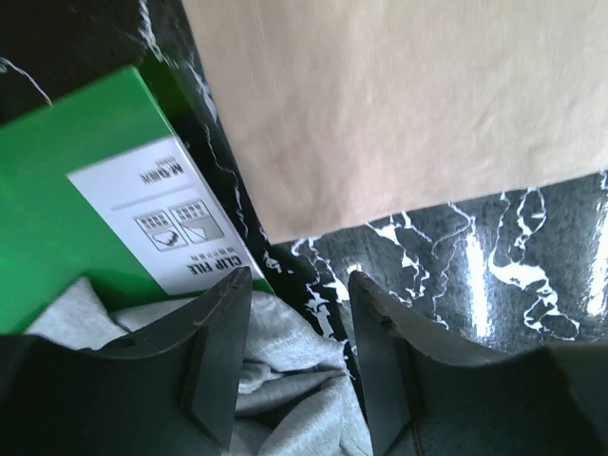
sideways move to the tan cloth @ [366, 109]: right by 1 in
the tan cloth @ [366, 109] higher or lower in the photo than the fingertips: higher
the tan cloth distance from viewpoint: 5 in
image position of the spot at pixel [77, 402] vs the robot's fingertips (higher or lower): lower
